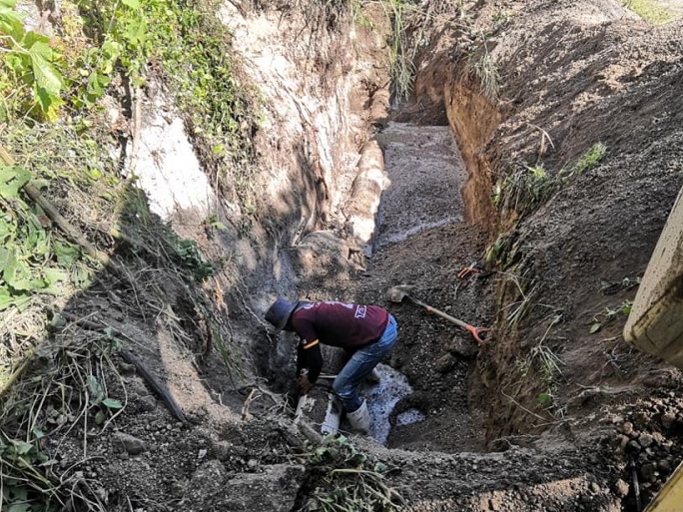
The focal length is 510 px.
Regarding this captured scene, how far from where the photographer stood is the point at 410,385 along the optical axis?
439cm

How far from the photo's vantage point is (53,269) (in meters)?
2.61

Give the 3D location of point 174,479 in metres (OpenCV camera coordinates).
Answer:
(-0.68, 0.92, 2.11)

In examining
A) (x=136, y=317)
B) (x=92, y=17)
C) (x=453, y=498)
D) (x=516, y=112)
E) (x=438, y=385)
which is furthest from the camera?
(x=516, y=112)

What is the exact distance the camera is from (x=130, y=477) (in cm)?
211

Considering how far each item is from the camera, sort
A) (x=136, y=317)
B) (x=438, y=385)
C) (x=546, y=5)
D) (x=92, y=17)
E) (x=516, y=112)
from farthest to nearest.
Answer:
(x=546, y=5) → (x=516, y=112) → (x=438, y=385) → (x=92, y=17) → (x=136, y=317)

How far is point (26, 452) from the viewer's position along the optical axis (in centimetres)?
205

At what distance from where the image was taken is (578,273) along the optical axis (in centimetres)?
331

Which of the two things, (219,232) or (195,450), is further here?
(219,232)

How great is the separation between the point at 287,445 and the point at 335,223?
4062 millimetres

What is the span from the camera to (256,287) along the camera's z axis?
4.37 m

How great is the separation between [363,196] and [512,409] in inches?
151

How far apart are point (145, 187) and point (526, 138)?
358 centimetres

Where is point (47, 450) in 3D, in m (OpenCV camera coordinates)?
(-1.20, 0.79, 2.12)

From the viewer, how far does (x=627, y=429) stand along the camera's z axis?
212 centimetres

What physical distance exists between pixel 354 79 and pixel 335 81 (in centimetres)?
102

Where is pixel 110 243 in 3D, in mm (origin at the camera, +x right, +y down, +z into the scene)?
(-1337, -75, 2997)

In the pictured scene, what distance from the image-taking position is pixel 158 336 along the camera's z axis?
285cm

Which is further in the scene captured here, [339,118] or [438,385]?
[339,118]

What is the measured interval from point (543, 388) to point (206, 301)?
2185 mm

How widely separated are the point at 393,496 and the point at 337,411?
1.97 meters

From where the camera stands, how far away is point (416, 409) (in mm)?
4198
